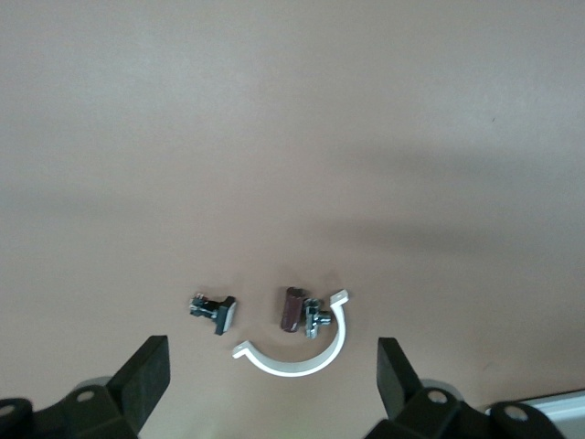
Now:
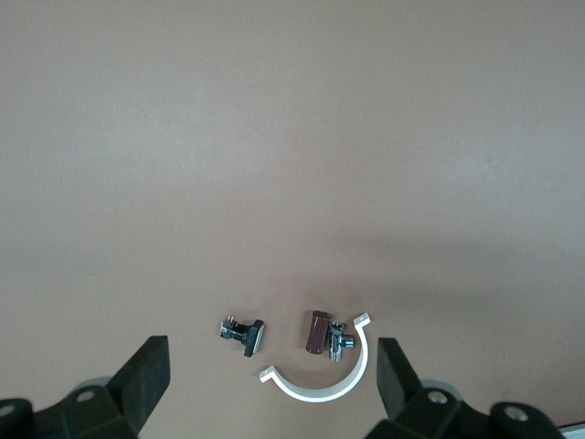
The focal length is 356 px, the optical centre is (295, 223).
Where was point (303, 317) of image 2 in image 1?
[277, 294]
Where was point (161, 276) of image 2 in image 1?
[122, 252]
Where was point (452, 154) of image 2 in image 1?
[449, 113]
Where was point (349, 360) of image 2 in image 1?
[326, 336]
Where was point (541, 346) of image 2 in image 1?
[531, 323]
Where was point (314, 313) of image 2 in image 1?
[289, 290]
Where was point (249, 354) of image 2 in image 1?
[221, 332]
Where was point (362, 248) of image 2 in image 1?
[341, 221]
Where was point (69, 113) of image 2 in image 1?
out of view
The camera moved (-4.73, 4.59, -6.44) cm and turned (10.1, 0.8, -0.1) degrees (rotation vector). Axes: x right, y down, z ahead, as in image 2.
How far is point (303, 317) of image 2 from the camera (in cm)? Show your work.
In image 1: (277, 294)
Lens distortion: small
With the camera's turn undone = (277, 294) rotated by (-10.1, -0.8, 0.1) degrees = (271, 362)
Parallax in y = 362 − 317 = 45 px
Pixels from centre = 362 − 223 = 139 px
Depth = (focal length × move down − pixels from centre × move ahead) ÷ parallax = (356 × 4.59 − 139 × (-6.44)) ÷ 45 = (1634.04 − (-895.16)) ÷ 45 = 2529.2 ÷ 45 = 56.2 cm
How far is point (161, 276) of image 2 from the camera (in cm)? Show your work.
In image 1: (122, 252)
Lens distortion: small
With the camera's turn undone = (122, 252) rotated by (-10.1, -0.8, 0.1) degrees = (110, 317)
Parallax in x = 110 − 161 = -51 px
Pixels from centre = 110 − 295 = -185 px
Depth = (focal length × move right − pixels from centre × move ahead) ÷ parallax = (356 × (-4.73) − (-185) × (-6.44)) ÷ (-51) = (-1683.88 − 1191.4) ÷ (-51) = -2875.28 ÷ (-51) = 56.4 cm
